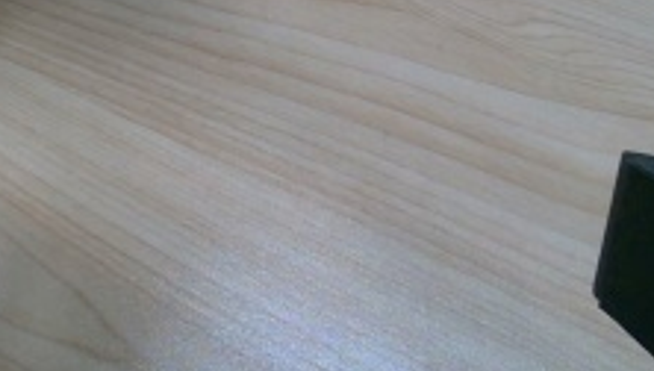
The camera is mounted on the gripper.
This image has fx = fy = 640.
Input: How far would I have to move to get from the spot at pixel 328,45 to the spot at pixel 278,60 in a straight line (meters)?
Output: around 0.013 meters
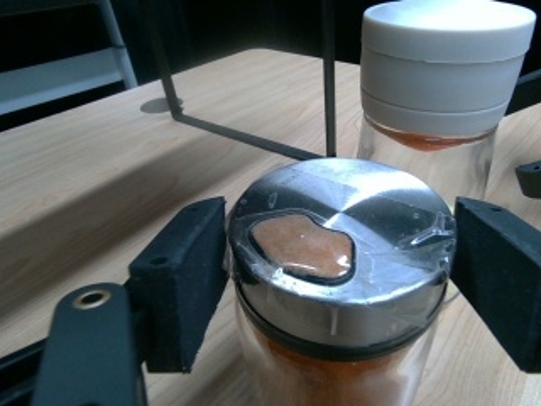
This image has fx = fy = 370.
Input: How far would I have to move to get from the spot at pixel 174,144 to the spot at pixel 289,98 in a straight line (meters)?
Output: around 0.141 meters
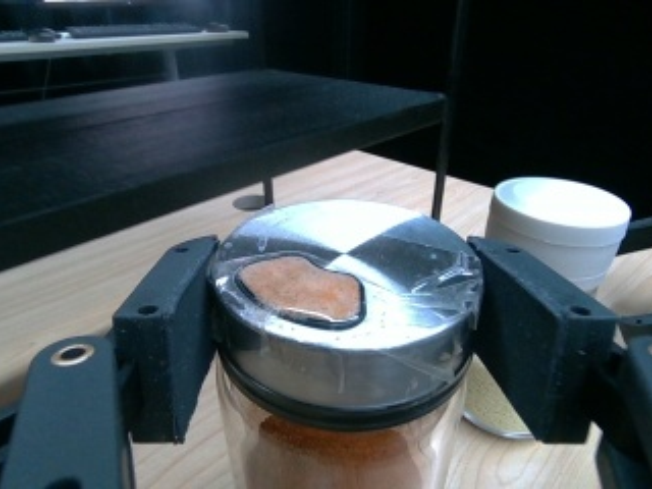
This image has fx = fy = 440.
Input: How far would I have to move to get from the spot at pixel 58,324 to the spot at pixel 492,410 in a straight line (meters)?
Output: around 0.236 meters
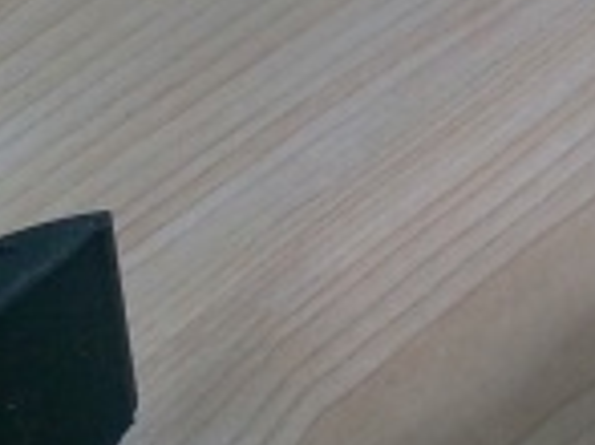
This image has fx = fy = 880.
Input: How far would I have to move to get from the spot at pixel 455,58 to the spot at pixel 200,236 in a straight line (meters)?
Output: around 0.049 meters
